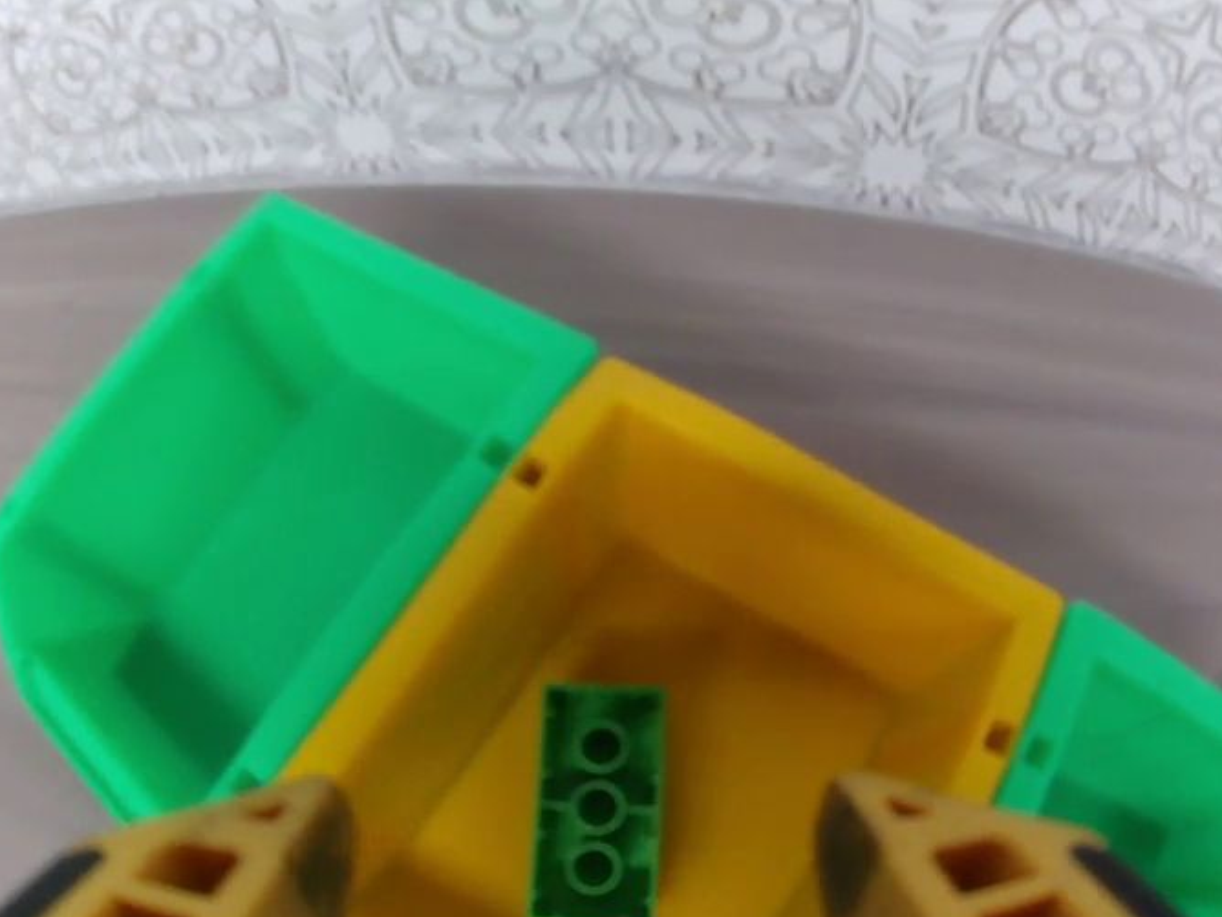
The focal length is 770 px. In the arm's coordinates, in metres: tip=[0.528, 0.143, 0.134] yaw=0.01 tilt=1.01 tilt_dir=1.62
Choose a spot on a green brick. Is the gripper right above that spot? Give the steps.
Green brick: at (602, 804)
Where the gripper would land: (632, 833)
Error right in the picture ≈ -0.007 m
Error up in the picture ≈ 0.008 m
Picture right, in the arm's axes = (cos(yaw), sin(yaw)) = (cos(0.01), sin(0.01)) = (1.000, 0.010)
Picture up, in the arm's axes = (-sin(yaw), cos(yaw)) = (-0.010, 1.000)
Move = error right × picture right + error up × picture up = -0.007 × (1.000, 0.010) + 0.008 × (-0.010, 1.000) = (-0.007, 0.008) m
New position = tip + move = (0.528, 0.143) + (-0.007, 0.008) = (0.521, 0.151) m
Distance to move = √((-0.007)² + 0.008²) = 0.011 m
Lined up (within 0.02 m)? 0.011 < 0.02, so yes
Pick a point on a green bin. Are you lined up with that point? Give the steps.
Green bin: at (291, 484)
Where the gripper would land: (632, 833)
Error right in the picture ≈ -0.113 m
Error up in the picture ≈ 0.110 m
Picture right, in the arm's axes = (cos(yaw), sin(yaw)) = (cos(0.01), sin(0.01)) = (1.000, 0.010)
Picture up, in the arm's axes = (-sin(yaw), cos(yaw)) = (-0.010, 1.000)
Move = error right × picture right + error up × picture up = -0.113 × (1.000, 0.010) + 0.110 × (-0.010, 1.000) = (-0.114, 0.109) m
New position = tip + move = (0.528, 0.143) + (-0.114, 0.109) = (0.414, 0.252) m
Distance to move = √((-0.114)² + 0.109²) = 0.158 m
Lined up (within 0.02 m)? 0.158 ≥ 0.02, so no
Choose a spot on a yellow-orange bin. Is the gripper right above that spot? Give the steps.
Yellow-orange bin: at (893, 614)
Where the gripper would land: (632, 833)
Error right in the picture ≈ 0.065 m
Error up in the picture ≈ 0.046 m
Picture right, in the arm's axes = (cos(yaw), sin(yaw)) = (cos(0.01), sin(0.01)) = (1.000, 0.010)
Picture up, in the arm's axes = (-sin(yaw), cos(yaw)) = (-0.010, 1.000)
Move = error right × picture right + error up × picture up = 0.065 × (1.000, 0.010) + 0.046 × (-0.010, 1.000) = (0.065, 0.047) m
New position = tip + move = (0.528, 0.143) + (0.065, 0.047) = (0.593, 0.190) m
Distance to move = √(0.065² + 0.047²) = 0.080 m
Lined up (within 0.02 m)? 0.080 ≥ 0.02, so no
